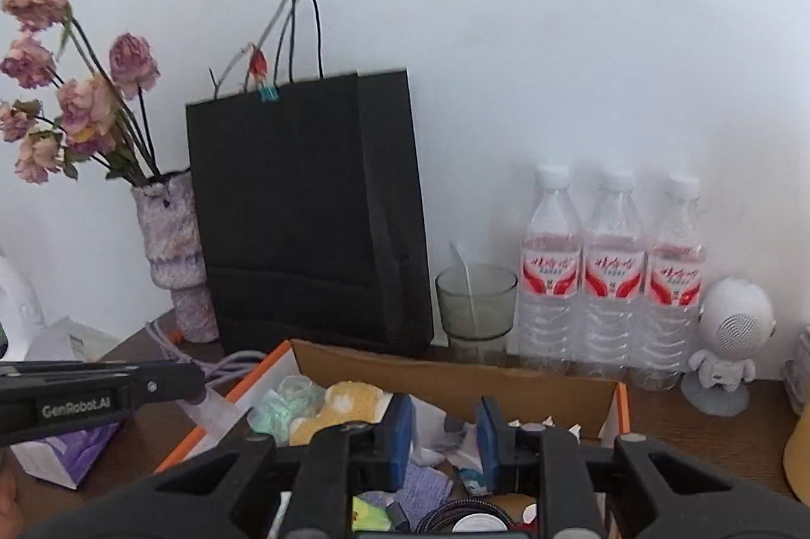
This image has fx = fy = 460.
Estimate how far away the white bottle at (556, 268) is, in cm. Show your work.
Actual size ~ 5.9 cm
Edge pixels: (520, 266), (580, 270)
Size in pixels = sqrt((580 - 520)**2 + (270 - 266)**2) = 60 px
Depth = focal length * actual size / size in pixels = 460 * 5.9 / 60 = 45.2 cm
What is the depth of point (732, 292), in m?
0.382
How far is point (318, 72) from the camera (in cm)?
46.5
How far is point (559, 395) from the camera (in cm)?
38.7
